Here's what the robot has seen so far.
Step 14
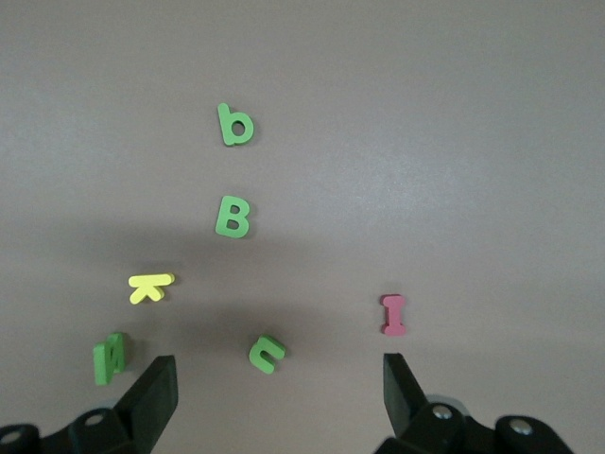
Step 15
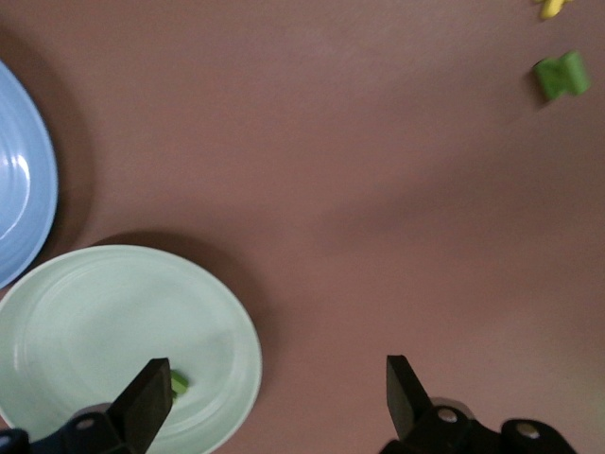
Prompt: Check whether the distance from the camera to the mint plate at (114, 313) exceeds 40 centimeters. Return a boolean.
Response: False

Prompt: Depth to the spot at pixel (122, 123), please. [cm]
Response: About 25.7 centimeters from the camera.

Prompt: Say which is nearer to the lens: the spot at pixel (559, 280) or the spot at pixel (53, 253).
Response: The spot at pixel (53, 253) is the nearer one.

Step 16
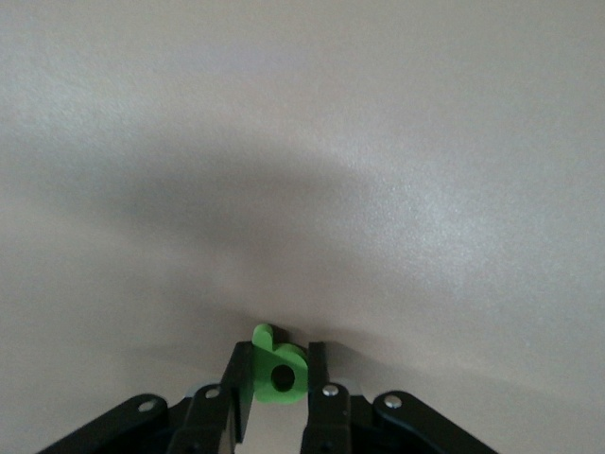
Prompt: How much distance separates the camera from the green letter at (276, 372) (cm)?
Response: The camera is 15.1 centimeters from the green letter at (276, 372).

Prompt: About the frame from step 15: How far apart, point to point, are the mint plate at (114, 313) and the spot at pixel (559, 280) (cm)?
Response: The distance is about 38.4 centimeters.

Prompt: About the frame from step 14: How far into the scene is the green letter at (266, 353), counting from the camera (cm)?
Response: It's about 29.5 centimeters away.

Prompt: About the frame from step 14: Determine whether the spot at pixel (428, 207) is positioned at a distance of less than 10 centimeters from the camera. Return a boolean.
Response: False

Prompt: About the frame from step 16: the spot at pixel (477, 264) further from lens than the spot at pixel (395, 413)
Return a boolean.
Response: True

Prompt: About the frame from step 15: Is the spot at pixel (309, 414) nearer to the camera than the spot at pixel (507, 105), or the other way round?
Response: The spot at pixel (507, 105) is in front.

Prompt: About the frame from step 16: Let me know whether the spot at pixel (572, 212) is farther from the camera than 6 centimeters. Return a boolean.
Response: True

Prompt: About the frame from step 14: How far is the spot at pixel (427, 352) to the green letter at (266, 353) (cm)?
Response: Approximately 13.1 centimeters.

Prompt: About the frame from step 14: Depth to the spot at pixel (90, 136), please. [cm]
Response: The camera is 28.5 centimeters from the spot at pixel (90, 136).

